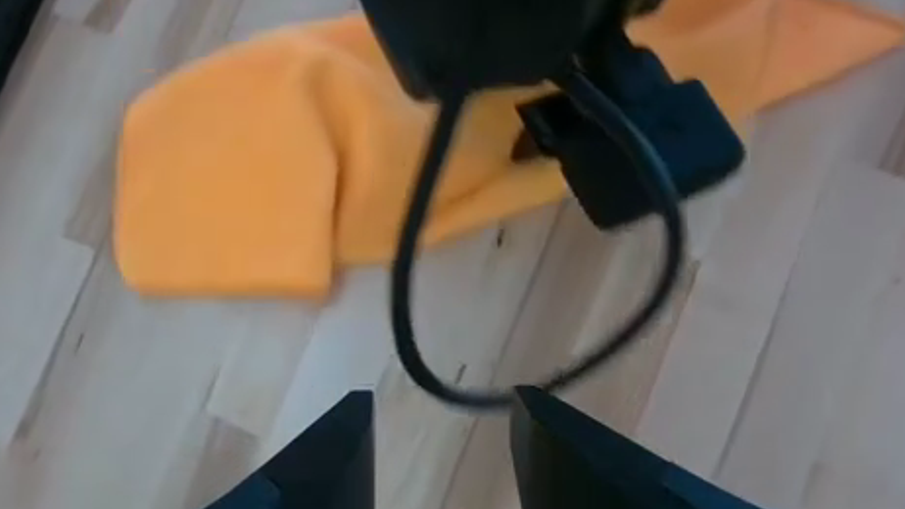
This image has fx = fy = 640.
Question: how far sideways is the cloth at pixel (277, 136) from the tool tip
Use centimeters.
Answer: Left by 6.6 cm

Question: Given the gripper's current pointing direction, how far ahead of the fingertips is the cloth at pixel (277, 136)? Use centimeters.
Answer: 25.3 cm

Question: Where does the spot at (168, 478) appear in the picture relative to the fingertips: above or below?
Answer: Below

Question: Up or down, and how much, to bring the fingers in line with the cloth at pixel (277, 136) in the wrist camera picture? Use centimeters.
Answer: Up by 2.5 cm

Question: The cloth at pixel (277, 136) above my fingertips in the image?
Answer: Yes

